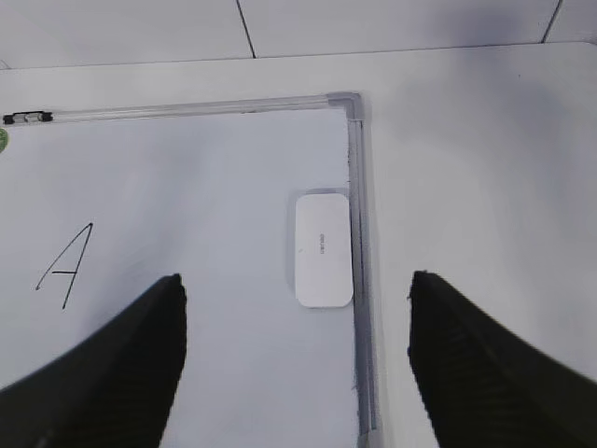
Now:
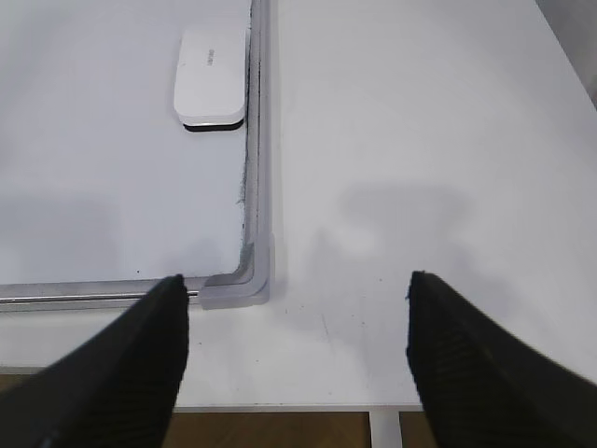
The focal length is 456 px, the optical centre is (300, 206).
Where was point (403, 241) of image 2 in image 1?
hidden
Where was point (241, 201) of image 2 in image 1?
[354, 387]
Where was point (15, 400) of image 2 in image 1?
on the gripper
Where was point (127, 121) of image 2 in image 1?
[255, 294]
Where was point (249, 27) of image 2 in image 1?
[349, 177]
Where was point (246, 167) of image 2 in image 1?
[356, 349]
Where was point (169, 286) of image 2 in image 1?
on the gripper
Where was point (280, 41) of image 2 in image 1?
[378, 192]
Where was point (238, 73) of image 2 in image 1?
[347, 262]
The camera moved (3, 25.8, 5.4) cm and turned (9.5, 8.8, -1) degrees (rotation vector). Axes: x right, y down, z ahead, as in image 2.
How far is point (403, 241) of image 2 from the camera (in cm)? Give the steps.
Same point in image 1: hidden, so can't triangulate
Estimated depth: about 35.7 cm
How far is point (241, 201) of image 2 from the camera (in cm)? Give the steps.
Same point in image 1: (354, 387)
Lens distortion: small
Corrected for the turn = (354, 387) rotated by (-9.5, -8.8, 1) degrees = (281, 481)
Shift in y = 481 - 201 = 280 px
Pixels from centre = 481 - 206 = 275 px
Depth = (focal length * move down - pixels from centre * move ahead) / shift = (456 * 25.8 - 275 * 5.4) / 280 = (11764.8 - 1485) / 280 = 10279.8 / 280 = 36.7 cm
